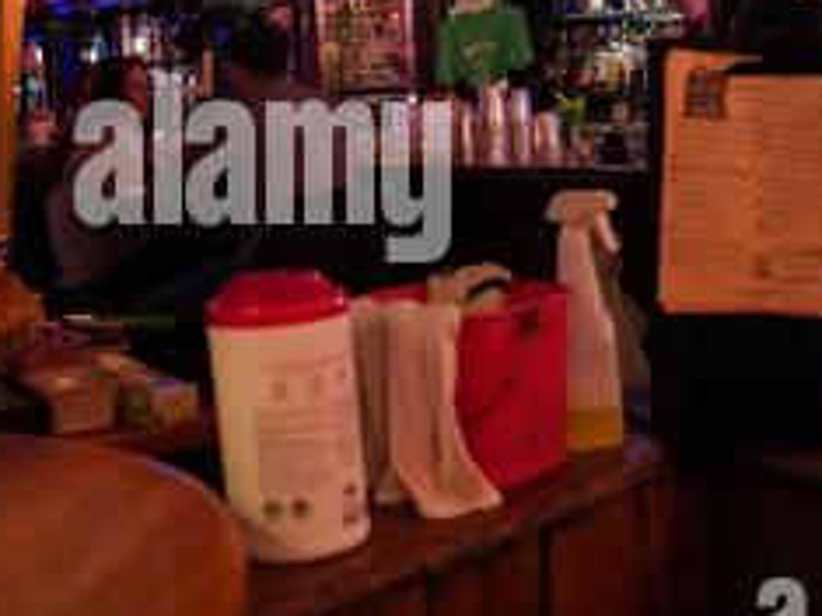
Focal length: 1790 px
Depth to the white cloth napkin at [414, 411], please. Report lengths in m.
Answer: 1.74 metres
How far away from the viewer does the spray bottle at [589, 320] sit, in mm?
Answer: 1889 millimetres
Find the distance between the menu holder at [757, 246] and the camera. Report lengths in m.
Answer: 1.85 metres
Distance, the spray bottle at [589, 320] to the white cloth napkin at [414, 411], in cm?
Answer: 26 centimetres
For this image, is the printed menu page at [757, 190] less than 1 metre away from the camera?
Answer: no
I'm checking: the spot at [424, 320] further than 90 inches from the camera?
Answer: no
